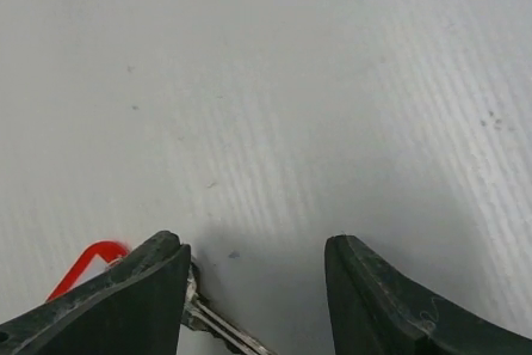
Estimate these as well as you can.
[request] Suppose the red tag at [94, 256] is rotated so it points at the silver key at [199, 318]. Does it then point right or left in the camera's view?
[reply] right
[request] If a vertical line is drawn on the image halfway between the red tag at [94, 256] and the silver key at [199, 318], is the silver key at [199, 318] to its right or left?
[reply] right
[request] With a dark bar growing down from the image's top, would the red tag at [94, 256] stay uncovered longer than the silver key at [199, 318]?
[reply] no
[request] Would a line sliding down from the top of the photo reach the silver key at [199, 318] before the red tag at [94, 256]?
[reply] no
